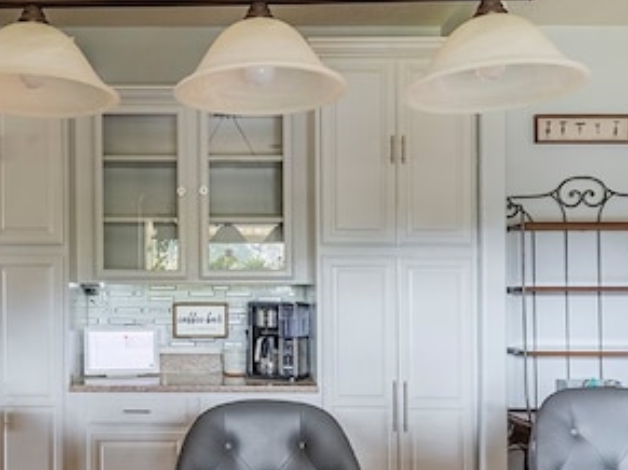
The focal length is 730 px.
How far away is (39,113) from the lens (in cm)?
156

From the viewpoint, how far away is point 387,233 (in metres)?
3.26

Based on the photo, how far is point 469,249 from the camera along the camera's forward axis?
10.8 feet

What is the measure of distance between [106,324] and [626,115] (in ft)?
9.01

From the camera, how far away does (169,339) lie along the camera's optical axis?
11.5ft

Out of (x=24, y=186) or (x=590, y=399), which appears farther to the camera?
(x=24, y=186)

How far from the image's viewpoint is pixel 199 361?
3.48 meters

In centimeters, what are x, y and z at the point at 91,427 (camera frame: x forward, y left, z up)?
(296, 95, -82)

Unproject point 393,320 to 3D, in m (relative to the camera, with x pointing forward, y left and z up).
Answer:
(3.22, -0.33, -0.38)

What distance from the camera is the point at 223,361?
3531 millimetres

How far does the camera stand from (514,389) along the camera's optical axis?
3.70m

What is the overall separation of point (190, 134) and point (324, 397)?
1.31 metres

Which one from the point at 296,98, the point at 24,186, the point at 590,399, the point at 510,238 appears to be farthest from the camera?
the point at 510,238

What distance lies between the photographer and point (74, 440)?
294cm

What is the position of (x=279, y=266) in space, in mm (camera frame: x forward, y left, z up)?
(3308, 165, -146)

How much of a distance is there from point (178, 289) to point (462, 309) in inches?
52.5

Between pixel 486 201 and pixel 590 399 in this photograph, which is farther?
pixel 486 201

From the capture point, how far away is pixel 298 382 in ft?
10.5

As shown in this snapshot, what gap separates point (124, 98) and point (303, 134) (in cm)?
82

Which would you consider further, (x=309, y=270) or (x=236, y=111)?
(x=309, y=270)

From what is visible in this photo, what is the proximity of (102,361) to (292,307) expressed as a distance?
90 centimetres

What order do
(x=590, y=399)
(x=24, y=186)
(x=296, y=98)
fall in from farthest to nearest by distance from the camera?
(x=24, y=186) > (x=590, y=399) > (x=296, y=98)

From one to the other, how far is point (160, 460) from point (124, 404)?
0.28 meters
